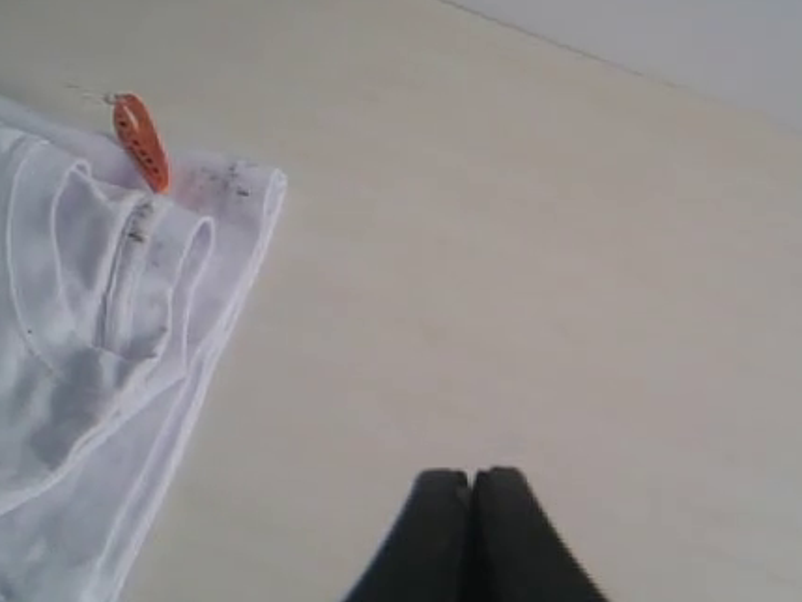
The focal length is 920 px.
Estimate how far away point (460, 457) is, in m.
0.401
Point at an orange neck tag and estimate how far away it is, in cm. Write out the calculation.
Position in the image: (133, 120)
Edges: (120, 93), (159, 191)
Size in pixels = √((159 − 120)² + (191 − 93)²) = 105 px
Actual size ≈ 4.6 cm
Depth = focal length × actual size ÷ size in pixels = 920 × 4.6 ÷ 105 = 40.3 cm
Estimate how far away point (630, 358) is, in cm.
45.3
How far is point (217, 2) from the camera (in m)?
0.521
